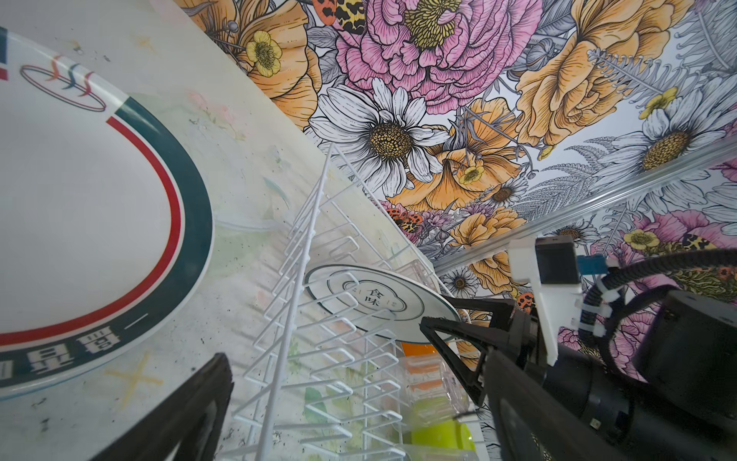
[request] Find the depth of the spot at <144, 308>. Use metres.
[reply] 0.166 m
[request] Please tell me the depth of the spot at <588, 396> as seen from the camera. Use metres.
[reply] 0.195 m
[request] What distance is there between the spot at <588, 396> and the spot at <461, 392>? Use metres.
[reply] 0.165 m
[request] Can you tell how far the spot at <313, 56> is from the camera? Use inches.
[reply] 17.8 in
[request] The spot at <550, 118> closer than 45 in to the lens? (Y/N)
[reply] Y
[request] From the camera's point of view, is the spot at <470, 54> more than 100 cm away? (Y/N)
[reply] N
